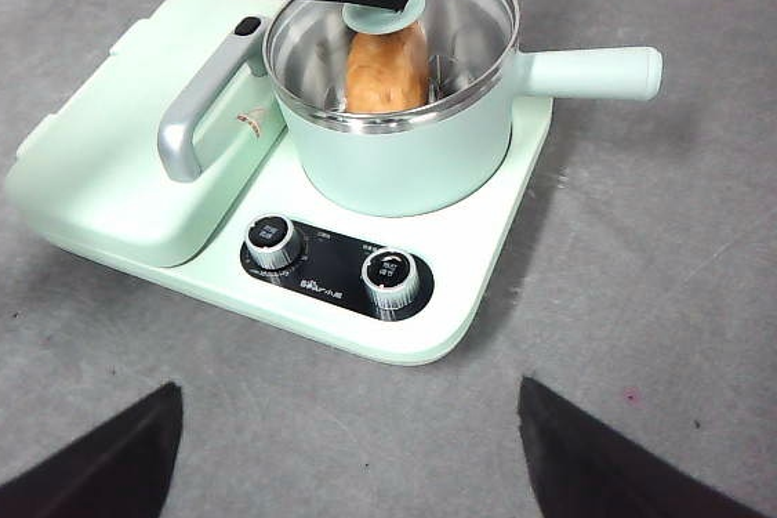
Query: How far does the hand have to reach forward to get level with the orange-brown potato?
Result: 28.6 cm
Query: If I want the fingers aimed exactly at the orange-brown potato, how do I shift them without going forward?
Result: right: 2.3 cm, up: 4.0 cm
